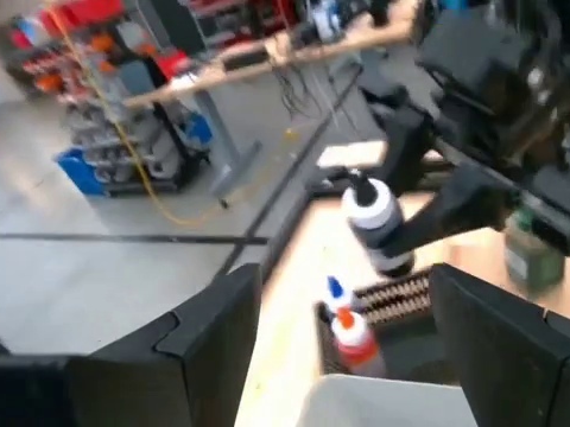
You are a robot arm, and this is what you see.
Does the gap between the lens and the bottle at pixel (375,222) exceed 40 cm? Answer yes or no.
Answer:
no
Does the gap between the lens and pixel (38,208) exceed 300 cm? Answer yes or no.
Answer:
yes
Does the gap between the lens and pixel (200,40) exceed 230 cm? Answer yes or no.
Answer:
yes
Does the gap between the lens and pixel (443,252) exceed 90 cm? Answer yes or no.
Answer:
no
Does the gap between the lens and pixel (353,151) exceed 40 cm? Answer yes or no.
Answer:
yes
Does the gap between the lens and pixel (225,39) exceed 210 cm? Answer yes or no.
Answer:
yes
